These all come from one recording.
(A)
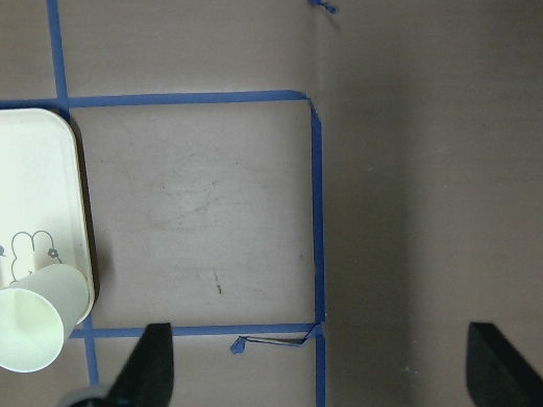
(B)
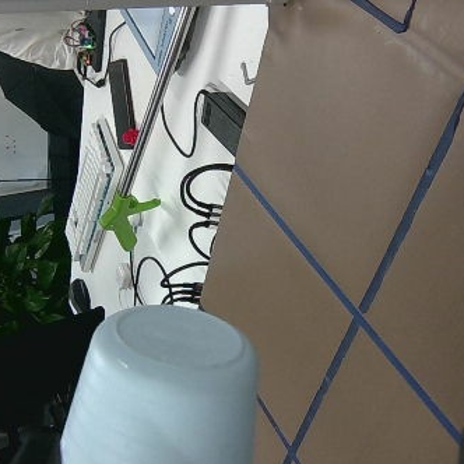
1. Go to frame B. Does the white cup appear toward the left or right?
left
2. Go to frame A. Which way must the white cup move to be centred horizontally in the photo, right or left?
right
